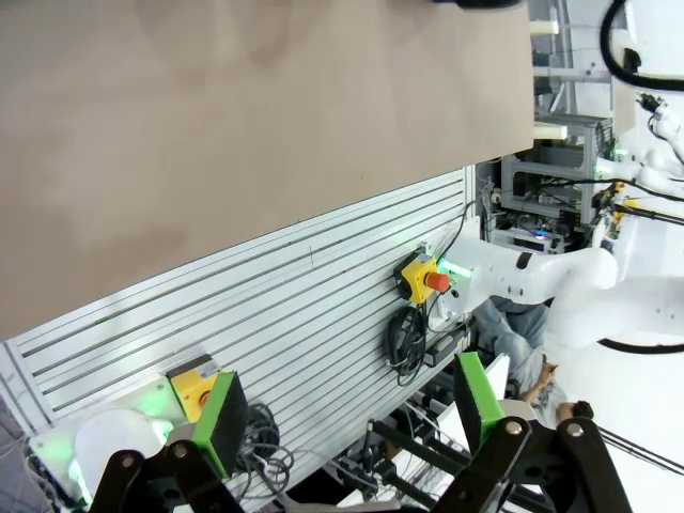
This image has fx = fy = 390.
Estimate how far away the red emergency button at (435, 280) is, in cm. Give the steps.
Real size ≈ 5.3 cm
Endpoints: (425, 277), (449, 285)
Size in pixels = √((449 - 425)² + (285 - 277)²) = 25 px
Depth = focal length × real size / size in pixels = 390 × 5.3 / 25 = 82.7 cm
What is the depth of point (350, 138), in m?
0.461
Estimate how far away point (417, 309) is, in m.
0.857
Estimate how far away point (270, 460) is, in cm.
69.2
